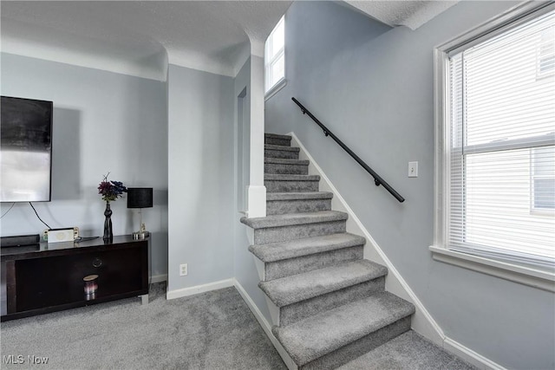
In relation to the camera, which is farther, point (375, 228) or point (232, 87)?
point (232, 87)

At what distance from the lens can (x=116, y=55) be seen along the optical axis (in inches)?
94.2

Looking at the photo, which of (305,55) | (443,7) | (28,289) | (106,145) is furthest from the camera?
(305,55)

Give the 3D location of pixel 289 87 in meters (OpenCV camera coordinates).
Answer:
(0.19, -1.55, 3.63)

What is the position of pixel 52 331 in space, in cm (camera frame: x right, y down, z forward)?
(-172, 112, 175)

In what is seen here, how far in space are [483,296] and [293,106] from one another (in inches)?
117

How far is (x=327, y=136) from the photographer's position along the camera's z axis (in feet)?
8.79

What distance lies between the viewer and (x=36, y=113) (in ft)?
6.54

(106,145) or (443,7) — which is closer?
(443,7)

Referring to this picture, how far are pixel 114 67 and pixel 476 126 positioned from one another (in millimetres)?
3352

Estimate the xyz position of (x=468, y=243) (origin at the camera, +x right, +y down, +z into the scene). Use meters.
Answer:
(1.22, 0.38, 1.46)

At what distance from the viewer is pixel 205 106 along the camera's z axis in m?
2.47

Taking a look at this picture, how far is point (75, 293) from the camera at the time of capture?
1.99m

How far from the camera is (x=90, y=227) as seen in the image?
241cm

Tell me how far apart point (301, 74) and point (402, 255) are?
2700 millimetres

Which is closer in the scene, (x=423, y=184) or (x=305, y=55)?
(x=423, y=184)

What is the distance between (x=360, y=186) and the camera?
2201 mm

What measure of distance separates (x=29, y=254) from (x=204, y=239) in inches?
52.5

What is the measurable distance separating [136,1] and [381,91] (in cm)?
202

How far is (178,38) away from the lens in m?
2.08

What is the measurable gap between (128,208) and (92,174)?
0.54 meters

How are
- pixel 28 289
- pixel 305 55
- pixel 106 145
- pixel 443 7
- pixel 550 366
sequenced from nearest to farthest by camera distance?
pixel 550 366, pixel 443 7, pixel 28 289, pixel 106 145, pixel 305 55

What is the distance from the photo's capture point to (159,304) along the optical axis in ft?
7.06
